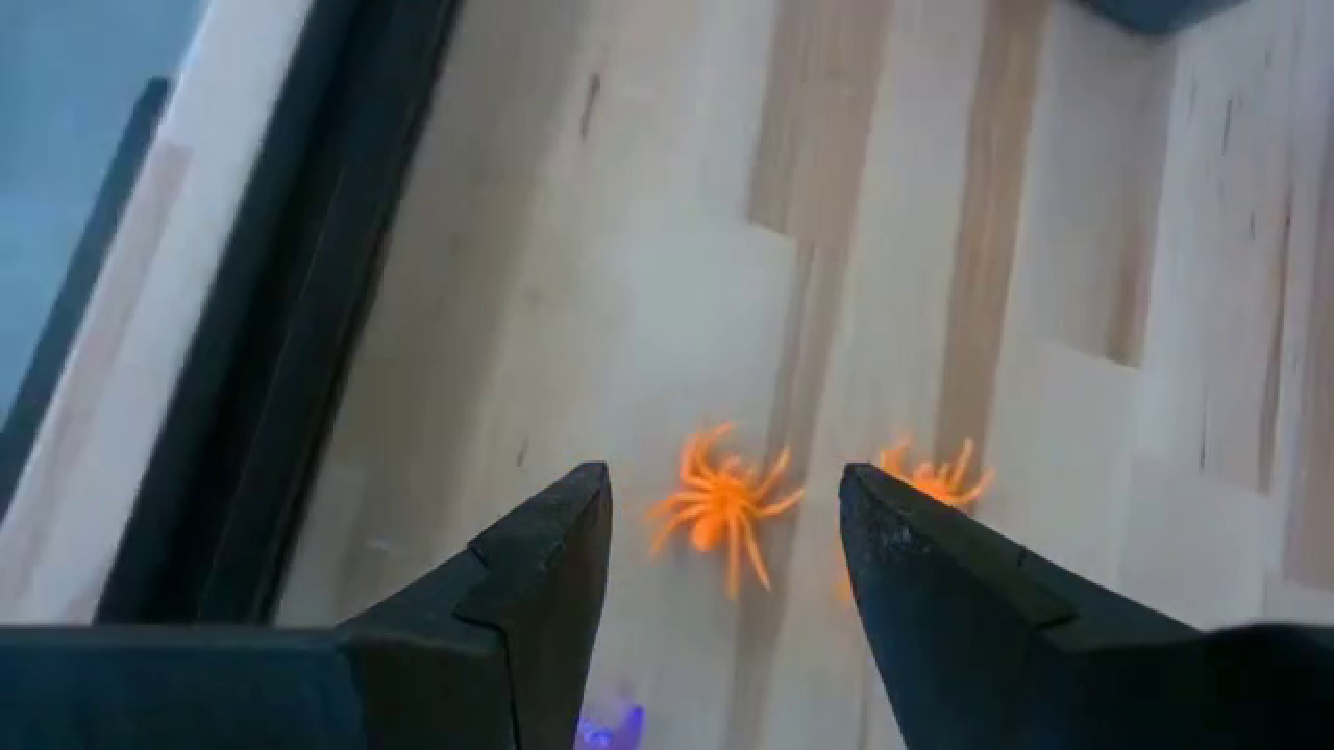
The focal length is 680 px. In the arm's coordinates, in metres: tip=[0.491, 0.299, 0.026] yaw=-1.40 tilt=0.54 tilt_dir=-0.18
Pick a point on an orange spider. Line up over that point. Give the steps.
Orange spider: pixel (720, 505)
Spot straight below the gripper: (691, 496)
Offset right in the image ≈ 0.006 m
Offset up in the image ≈ -0.002 m
Image right, in the arm's axes = (cos(yaw), sin(yaw)) = (cos(-1.40), sin(-1.40)) = (0.170, -0.985)
Image up, in the arm's axes = (-sin(yaw), cos(yaw)) = (0.985, 0.170)
Move = offset right × image right + offset up × image up = 0.006 × (0.170, -0.985) + (-0.002) × (0.985, 0.170) = (-0.001, -0.006) m
New position = tip + move = (0.491, 0.299) + (-0.001, -0.006) = (0.490, 0.293) m
Length of the move = √((-0.001)² + (-0.006)²) = 0.006 m
Already lined up (within 0.02 m)? 0.006 < 0.02, so yes
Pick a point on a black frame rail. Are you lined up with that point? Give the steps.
Black frame rail: pixel (272, 355)
Spot straight below the gripper: (691, 496)
Offset right in the image ≈ -0.075 m
Offset up in the image ≈ 0.024 m
Image right, in the arm's axes = (cos(yaw), sin(yaw)) = (cos(-1.40), sin(-1.40)) = (0.170, -0.985)
Image up, in the arm's axes = (-sin(yaw), cos(yaw)) = (0.985, 0.170)
Move = offset right × image right + offset up × image up = -0.075 × (0.170, -0.985) + 0.024 × (0.985, 0.170) = (0.011, 0.078) m
New position = tip + move = (0.491, 0.299) + (0.011, 0.078) = (0.502, 0.377) m
Length of the move = √(0.011² + 0.078²) = 0.079 m
Lined up (within 0.02 m)? 0.079 ≥ 0.02, so no
